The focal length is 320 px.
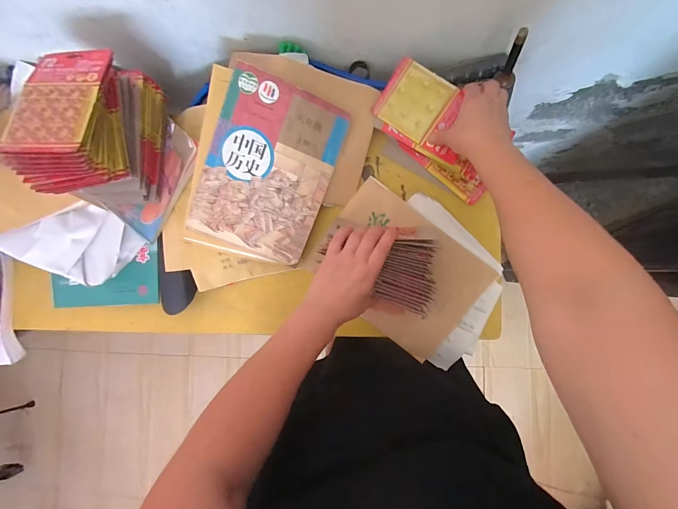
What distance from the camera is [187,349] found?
55.06 inches

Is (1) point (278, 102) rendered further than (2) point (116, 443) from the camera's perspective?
No

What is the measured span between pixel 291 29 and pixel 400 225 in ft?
1.10

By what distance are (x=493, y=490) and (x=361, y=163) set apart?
0.47m

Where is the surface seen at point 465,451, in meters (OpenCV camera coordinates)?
(0.163, 0.254, 0.415)

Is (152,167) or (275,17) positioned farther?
(152,167)

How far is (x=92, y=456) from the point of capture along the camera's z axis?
1410 millimetres

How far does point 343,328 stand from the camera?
51.0 cm

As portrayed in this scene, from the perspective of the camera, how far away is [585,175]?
3.656ft

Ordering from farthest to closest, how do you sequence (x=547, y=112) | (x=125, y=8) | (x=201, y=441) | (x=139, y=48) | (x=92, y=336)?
(x=92, y=336) > (x=547, y=112) > (x=139, y=48) > (x=125, y=8) > (x=201, y=441)

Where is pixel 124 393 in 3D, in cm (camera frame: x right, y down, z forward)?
(-94.7, 61.1, 141.4)

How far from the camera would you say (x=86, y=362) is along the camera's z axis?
4.637 ft

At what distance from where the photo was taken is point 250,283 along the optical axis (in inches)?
22.54

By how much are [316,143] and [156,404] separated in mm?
1467

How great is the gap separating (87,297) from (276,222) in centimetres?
36.0

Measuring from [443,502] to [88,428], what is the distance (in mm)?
1676

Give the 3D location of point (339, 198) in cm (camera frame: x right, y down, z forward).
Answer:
(0.0, -9.2, 52.6)

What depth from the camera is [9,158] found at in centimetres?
36.8

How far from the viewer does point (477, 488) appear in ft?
1.27

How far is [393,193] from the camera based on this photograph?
52.7 centimetres

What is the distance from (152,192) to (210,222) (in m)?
0.10

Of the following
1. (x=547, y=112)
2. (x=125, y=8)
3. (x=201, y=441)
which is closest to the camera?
(x=201, y=441)
